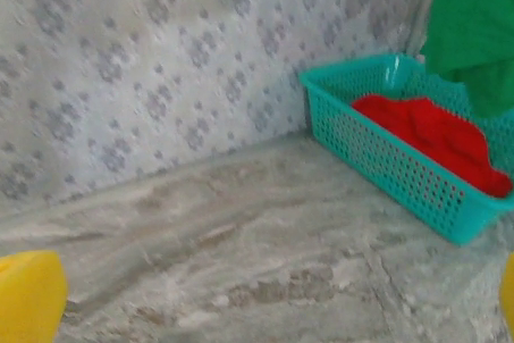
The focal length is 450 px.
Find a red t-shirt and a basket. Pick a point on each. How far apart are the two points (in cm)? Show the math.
Red t-shirt: pixel (429, 131), depth ~ 68.9 cm
Basket: pixel (406, 170), depth ~ 56.6 cm
Gap in the image plane ~ 8.4 cm
Depth gap = 68.9 - 56.6 = 12.3 cm
Total distance = sqrt(gap in the image plane**2 + depth gap**2) = sqrt(8.4**2 + 12.3**2) = 14.9 cm
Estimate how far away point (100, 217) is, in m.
0.52
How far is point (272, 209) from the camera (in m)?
0.57
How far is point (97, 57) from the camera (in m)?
0.49
